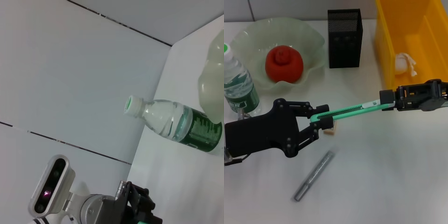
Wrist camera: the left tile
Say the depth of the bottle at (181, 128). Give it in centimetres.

42.3 centimetres

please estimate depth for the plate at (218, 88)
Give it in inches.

18.7 inches

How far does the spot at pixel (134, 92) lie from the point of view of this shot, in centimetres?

88.4 centimetres

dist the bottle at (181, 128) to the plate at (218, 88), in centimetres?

11.3 centimetres

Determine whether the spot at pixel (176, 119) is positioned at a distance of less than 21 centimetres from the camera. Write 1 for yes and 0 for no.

0

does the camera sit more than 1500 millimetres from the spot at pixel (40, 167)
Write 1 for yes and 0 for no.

0

